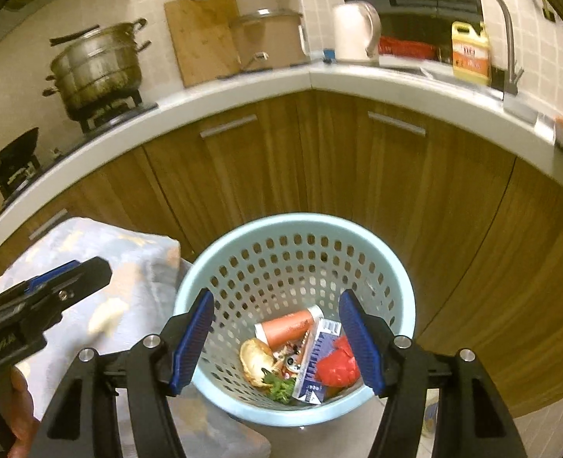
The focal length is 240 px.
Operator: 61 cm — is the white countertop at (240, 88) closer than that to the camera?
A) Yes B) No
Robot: A
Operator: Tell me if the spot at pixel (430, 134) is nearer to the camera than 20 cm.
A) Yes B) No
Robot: B
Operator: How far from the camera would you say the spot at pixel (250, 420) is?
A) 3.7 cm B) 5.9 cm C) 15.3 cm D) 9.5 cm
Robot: C
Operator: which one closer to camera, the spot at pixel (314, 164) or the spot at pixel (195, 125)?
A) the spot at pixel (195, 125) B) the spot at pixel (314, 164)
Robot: A
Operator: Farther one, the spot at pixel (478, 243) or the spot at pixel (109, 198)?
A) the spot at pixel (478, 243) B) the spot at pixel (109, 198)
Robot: B
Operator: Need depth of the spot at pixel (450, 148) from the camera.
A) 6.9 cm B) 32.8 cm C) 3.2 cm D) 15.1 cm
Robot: B
